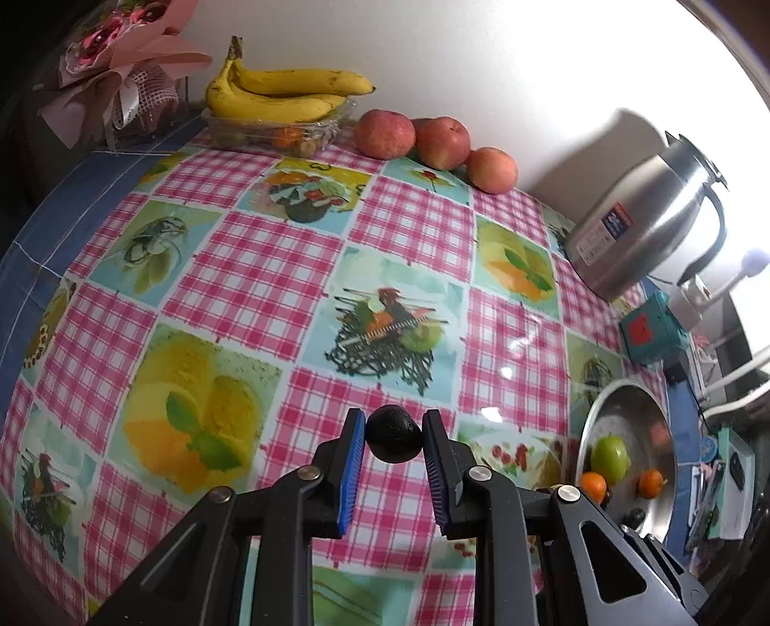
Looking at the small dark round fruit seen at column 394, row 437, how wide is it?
About 0.021 metres.

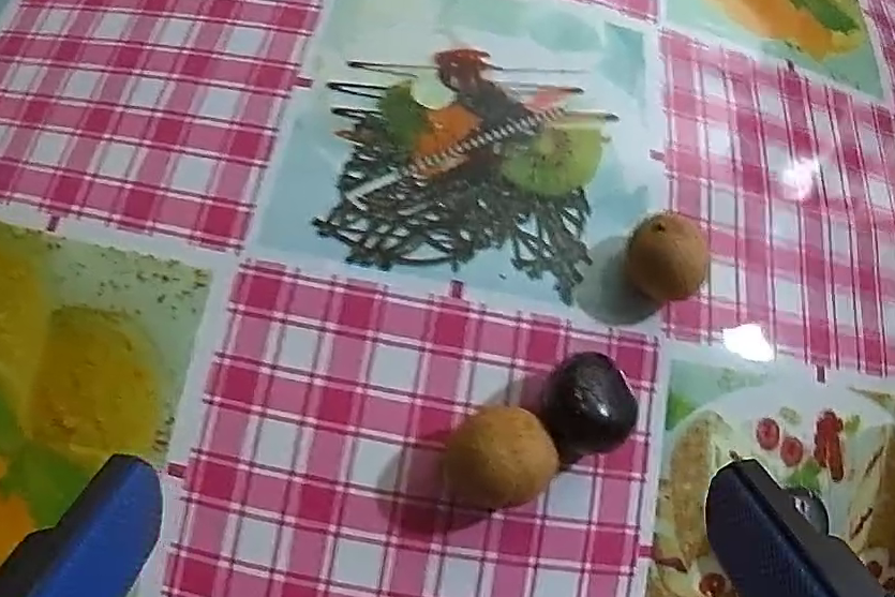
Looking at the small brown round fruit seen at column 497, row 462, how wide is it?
About 0.026 metres.

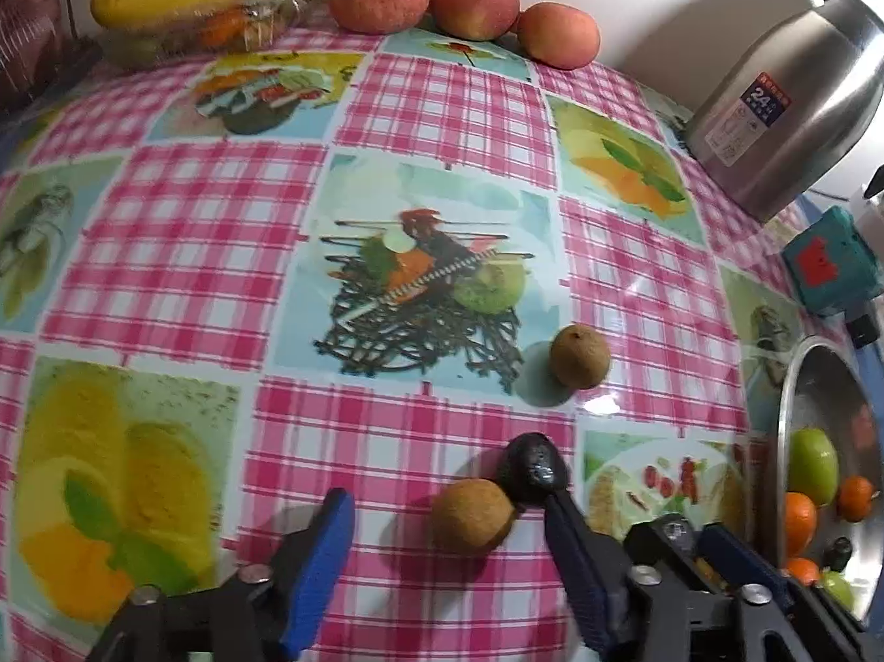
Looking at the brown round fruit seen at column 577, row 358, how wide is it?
About 0.024 metres.

